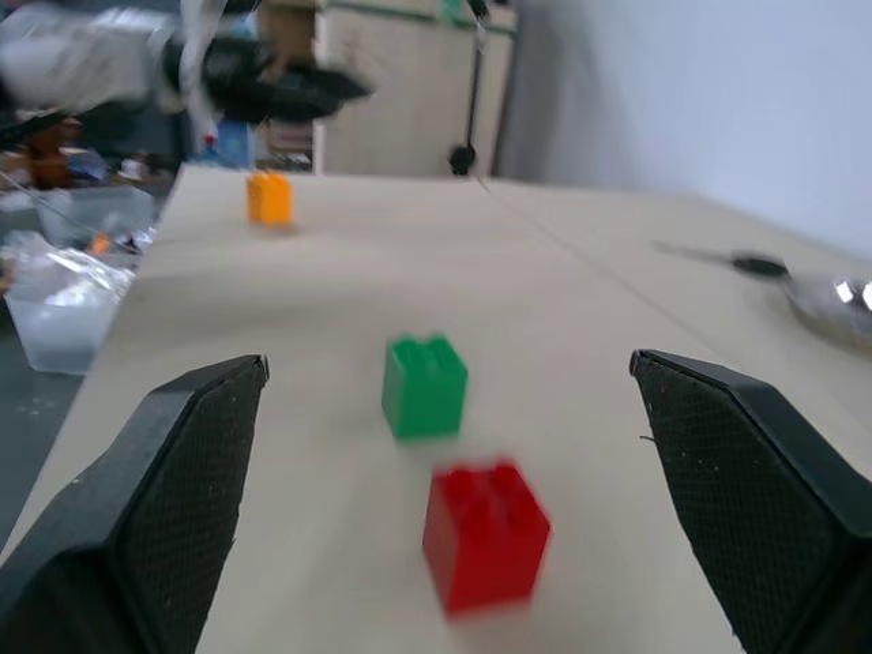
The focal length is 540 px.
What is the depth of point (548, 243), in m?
0.579
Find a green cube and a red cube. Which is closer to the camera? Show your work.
Green cube: at (424, 387), depth ≈ 24.2 cm
Red cube: at (484, 537), depth ≈ 16.1 cm
Comparison: 16.1 < 24.2
Closer to the camera: red cube
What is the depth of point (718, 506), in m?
0.075
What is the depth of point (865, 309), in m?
0.455
